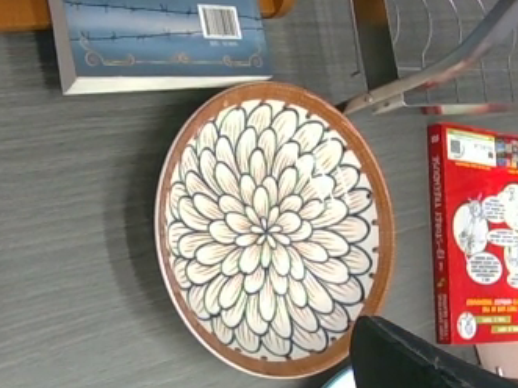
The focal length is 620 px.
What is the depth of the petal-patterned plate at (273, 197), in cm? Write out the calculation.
True span ≈ 20.3 cm
Edge pixels: (275, 83), (275, 376)
Apparent span = 376 − 83 = 293 px
Depth = focal length × true span / apparent span = 620 × 20.3 / 293 = 43.0 cm
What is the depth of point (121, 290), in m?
0.402
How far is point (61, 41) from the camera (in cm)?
35.6
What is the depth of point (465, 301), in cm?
53.6
